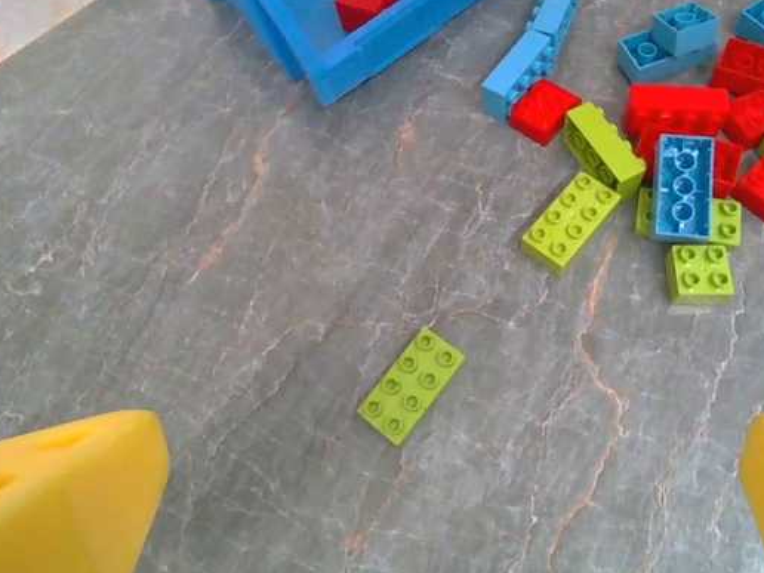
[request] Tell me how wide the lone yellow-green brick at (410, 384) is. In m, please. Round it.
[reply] approximately 0.03 metres
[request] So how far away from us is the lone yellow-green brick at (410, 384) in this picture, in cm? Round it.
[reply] approximately 34 centimetres
